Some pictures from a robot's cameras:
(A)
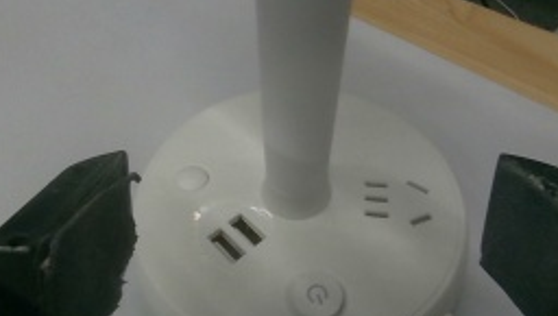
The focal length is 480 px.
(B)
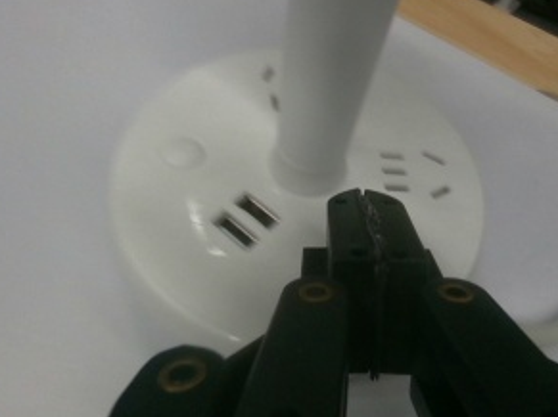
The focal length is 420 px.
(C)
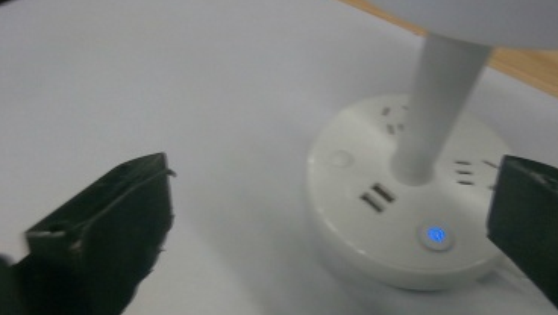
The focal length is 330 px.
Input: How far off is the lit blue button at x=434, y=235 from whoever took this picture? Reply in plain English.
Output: About 6.1 inches from the camera.
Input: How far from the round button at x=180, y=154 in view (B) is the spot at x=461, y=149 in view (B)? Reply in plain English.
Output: ~3.7 inches
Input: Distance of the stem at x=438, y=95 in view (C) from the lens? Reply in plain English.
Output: Looks like 4.8 inches.
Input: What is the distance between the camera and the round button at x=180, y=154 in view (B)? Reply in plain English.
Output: Roughly 5.1 inches from the viewpoint.
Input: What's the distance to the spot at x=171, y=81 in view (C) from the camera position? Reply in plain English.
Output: Somewhere near 11.3 inches.
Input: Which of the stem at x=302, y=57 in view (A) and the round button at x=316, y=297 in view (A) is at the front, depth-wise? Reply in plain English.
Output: the stem
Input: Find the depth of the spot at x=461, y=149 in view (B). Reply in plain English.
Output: Somewhere near 5.5 inches.
